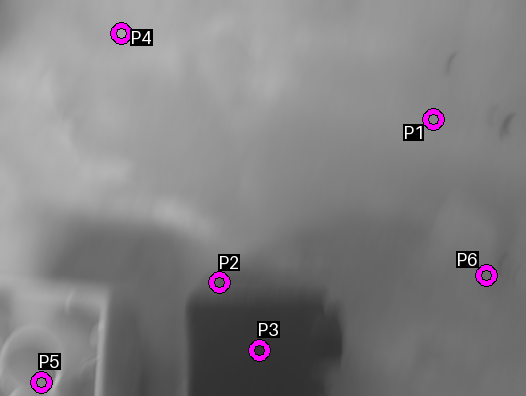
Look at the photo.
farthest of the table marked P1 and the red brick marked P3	the table
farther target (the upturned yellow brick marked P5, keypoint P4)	keypoint P4
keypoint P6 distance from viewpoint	10.0 cm
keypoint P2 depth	9.9 cm
